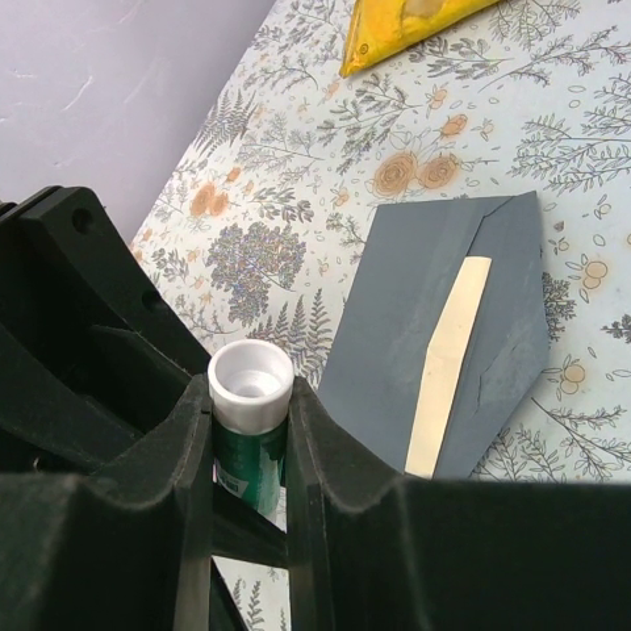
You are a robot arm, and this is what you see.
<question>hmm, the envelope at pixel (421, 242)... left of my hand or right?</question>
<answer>right</answer>
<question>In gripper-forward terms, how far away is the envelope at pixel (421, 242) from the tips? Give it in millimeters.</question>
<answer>approximately 203 mm</answer>
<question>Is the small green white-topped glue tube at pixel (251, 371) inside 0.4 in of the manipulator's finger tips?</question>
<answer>no</answer>
